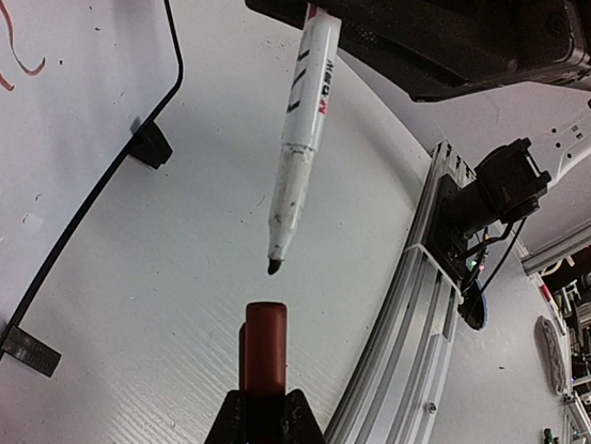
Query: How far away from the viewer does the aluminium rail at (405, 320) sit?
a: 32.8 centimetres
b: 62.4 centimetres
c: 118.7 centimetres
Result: a: 32.8 centimetres
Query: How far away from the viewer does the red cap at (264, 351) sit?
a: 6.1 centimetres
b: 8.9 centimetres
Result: b: 8.9 centimetres
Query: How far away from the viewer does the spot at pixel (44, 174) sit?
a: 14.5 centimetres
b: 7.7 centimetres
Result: a: 14.5 centimetres
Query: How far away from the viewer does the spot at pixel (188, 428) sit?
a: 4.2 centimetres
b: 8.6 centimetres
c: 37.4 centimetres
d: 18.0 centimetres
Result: d: 18.0 centimetres
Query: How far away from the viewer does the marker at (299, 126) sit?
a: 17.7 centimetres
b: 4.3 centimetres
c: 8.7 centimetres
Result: c: 8.7 centimetres
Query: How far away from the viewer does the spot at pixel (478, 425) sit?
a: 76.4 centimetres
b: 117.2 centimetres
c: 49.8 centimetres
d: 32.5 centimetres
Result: d: 32.5 centimetres
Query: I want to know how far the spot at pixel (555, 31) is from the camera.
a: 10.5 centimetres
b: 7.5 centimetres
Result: b: 7.5 centimetres
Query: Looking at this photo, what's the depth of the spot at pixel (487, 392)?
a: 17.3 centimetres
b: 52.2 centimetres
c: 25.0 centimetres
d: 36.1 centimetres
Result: d: 36.1 centimetres
